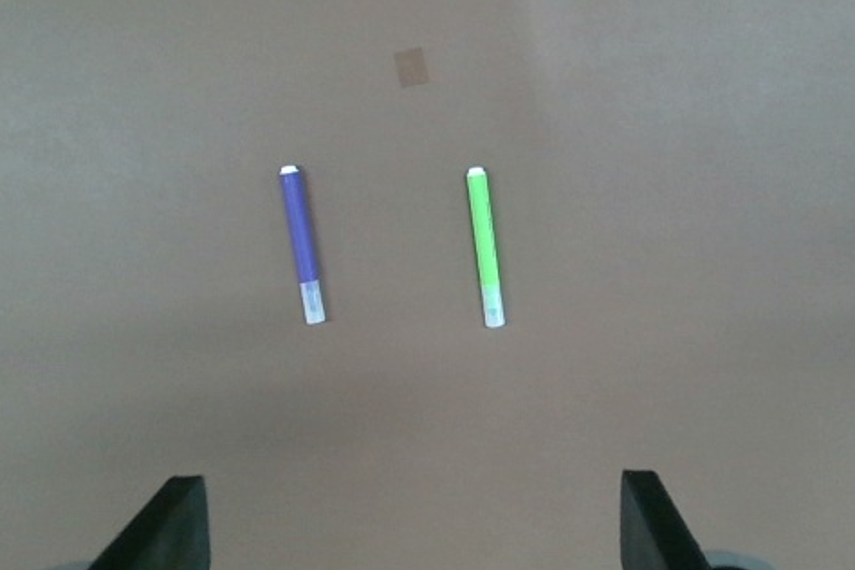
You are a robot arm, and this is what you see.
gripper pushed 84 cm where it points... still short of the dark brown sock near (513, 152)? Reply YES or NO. I don't see the dark brown sock anywhere in the frame.
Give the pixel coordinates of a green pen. (487, 246)
